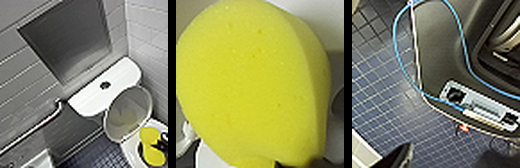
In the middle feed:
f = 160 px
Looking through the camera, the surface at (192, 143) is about 26 centimetres away.
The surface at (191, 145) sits 26 centimetres from the camera.
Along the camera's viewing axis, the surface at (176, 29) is 19 centimetres out.
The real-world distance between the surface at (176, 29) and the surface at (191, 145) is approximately 19 centimetres.
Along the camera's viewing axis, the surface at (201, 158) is 25 centimetres out.
